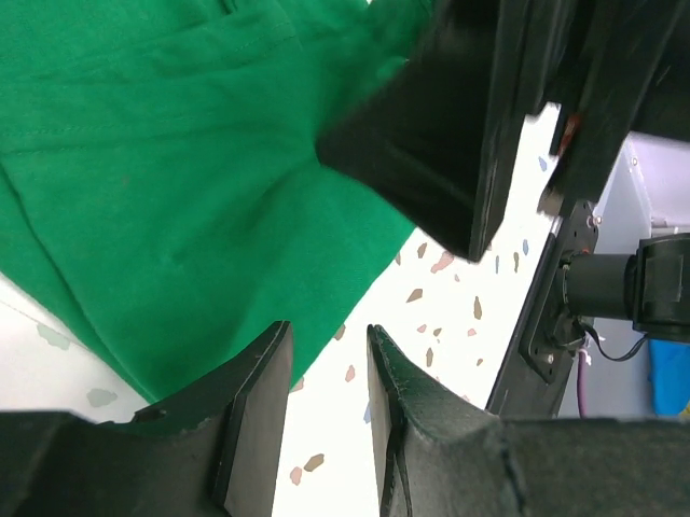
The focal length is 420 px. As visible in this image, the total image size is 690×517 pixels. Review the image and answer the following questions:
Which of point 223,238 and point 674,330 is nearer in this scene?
point 223,238

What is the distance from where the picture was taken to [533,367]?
39.1 centimetres

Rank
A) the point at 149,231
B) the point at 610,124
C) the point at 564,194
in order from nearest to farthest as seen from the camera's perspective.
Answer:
the point at 610,124
the point at 564,194
the point at 149,231

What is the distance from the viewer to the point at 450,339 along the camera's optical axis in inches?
12.29

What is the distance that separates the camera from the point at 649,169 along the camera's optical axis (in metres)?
0.602

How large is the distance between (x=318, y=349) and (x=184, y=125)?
121 millimetres

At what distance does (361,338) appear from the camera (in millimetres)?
251

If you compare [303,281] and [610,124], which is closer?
[610,124]

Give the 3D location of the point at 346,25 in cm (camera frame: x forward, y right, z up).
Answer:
(22.1, -0.3, 12.5)

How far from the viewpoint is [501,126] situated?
94 mm

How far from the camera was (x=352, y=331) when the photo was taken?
0.245 metres

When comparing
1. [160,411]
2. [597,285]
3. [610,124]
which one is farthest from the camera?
[597,285]

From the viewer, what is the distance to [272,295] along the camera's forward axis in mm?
196

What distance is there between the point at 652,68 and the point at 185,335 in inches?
6.68

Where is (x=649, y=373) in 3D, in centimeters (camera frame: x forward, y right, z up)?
(66.7, 47.8, -17.9)

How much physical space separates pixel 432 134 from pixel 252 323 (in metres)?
0.115

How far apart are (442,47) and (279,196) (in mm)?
113

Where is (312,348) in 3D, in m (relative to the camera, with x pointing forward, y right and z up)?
(0.213, -0.020, -0.044)

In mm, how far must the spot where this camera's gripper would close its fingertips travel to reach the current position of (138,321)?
73

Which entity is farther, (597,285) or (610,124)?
(597,285)

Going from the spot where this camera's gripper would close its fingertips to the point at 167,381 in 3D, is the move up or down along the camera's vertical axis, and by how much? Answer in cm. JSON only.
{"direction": "down", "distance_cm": 2.2}

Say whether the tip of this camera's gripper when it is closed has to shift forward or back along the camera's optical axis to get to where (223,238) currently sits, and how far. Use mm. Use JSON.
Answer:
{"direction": "forward", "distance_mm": 34}

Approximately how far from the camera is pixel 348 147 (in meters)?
0.151

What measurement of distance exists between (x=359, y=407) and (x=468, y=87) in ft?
0.644

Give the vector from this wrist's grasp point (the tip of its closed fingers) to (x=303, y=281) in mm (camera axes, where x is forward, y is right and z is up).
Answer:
(60, -16, 15)

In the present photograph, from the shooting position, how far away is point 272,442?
0.105 meters

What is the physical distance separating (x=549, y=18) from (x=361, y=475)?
250 mm
